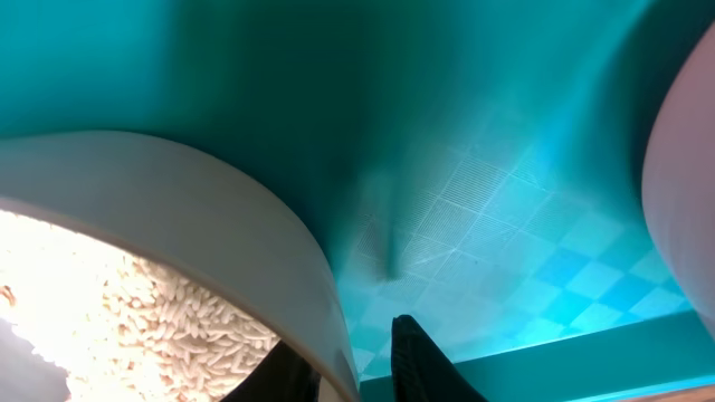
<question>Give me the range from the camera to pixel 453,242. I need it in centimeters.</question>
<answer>9.9</answer>
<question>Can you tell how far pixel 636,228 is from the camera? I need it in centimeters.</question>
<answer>9.5</answer>
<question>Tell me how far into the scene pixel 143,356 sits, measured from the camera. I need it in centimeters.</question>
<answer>10.3</answer>
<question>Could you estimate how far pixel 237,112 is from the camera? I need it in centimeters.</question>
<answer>8.2</answer>
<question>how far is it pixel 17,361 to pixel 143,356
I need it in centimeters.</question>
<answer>3.9</answer>
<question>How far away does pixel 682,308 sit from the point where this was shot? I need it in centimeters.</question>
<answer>11.1</answer>
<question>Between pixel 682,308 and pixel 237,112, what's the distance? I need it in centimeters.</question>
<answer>14.1</answer>
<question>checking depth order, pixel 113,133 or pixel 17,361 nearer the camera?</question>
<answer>pixel 113,133</answer>
